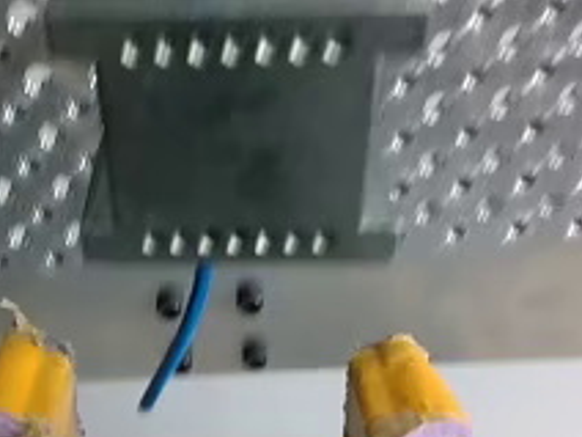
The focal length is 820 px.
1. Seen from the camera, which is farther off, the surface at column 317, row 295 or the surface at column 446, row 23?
surface at column 317, row 295
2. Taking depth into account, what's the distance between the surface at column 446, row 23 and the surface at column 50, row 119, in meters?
0.121
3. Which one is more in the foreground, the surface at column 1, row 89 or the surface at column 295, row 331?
surface at column 1, row 89
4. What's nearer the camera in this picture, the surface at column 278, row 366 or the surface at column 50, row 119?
surface at column 50, row 119
